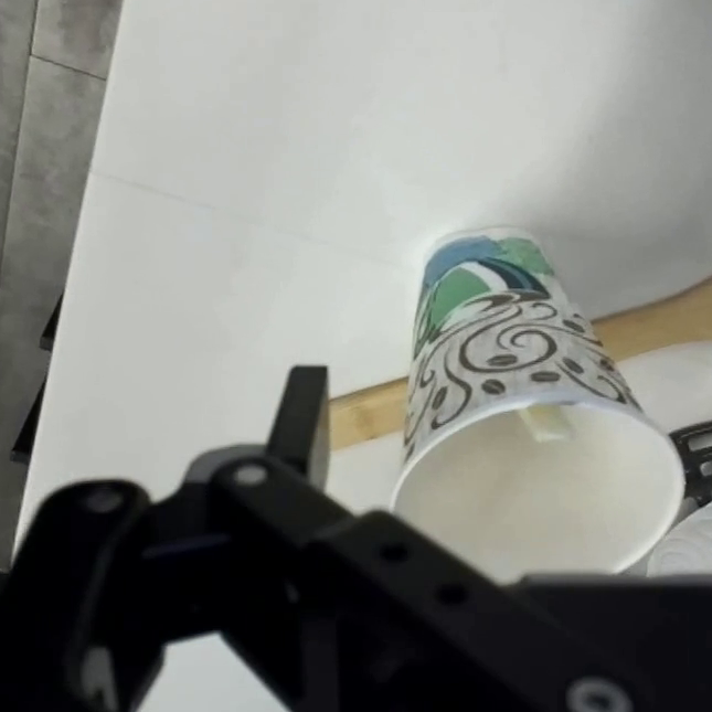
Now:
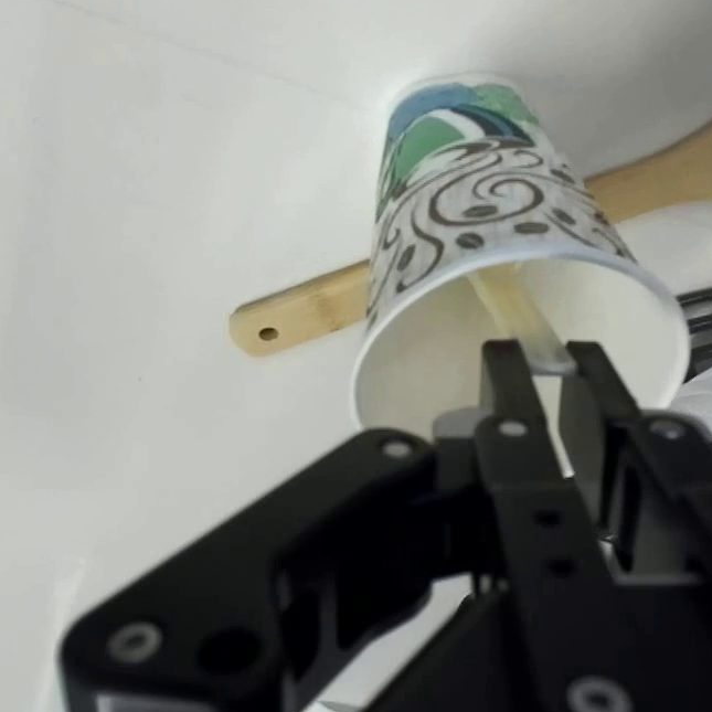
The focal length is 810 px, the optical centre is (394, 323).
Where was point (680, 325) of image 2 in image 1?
[676, 466]
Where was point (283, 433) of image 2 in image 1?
hidden
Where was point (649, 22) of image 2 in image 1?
[655, 201]
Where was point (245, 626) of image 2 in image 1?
on the gripper
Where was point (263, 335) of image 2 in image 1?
hidden
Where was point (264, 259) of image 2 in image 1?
hidden
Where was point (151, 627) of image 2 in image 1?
on the gripper
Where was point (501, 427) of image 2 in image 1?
on the gripper
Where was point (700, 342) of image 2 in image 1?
out of view
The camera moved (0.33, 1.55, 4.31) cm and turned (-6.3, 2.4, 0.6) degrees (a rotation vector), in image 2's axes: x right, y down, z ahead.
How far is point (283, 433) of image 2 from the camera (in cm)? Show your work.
Same point in image 1: hidden, so can't triangulate
Estimated depth ≈ 38.5 cm
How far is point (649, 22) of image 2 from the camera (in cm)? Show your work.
Same point in image 1: (655, 201)
Lens distortion: small
With the camera's turn undone = (655, 201) rotated by (6.3, -2.4, -0.6) degrees = (622, 108)
Disparity in y = 108 - 22 = 86 px
Pixels from centre = 108 - 323 = -215 px
Depth = (focal length × move down - pixels from centre × move ahead) / disparity = (810 × 1.55 - (-215) × 4.31) / 86 = (1255.5 - (-926.65)) / 86 = 2182.15 / 86 = 25.4 cm
